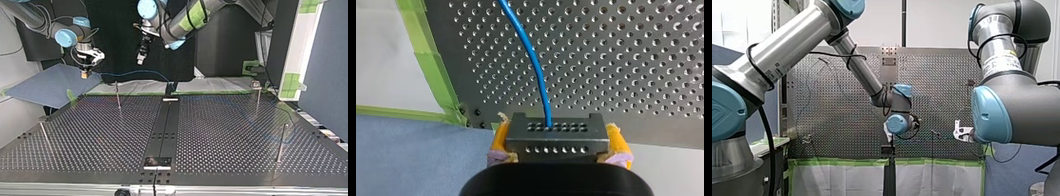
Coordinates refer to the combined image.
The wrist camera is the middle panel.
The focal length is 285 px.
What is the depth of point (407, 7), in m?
0.38
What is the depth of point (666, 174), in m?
0.48
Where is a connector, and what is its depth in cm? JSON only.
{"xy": [556, 132], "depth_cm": 11.6}
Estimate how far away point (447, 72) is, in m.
0.44
